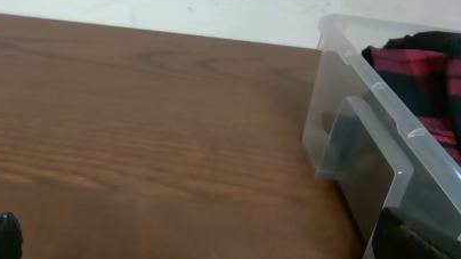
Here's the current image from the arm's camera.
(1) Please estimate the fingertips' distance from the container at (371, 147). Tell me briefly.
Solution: 22.2 cm away.
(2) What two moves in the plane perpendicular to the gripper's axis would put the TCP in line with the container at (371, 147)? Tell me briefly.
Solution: Go 13.4 cm right and 8.0 cm down.
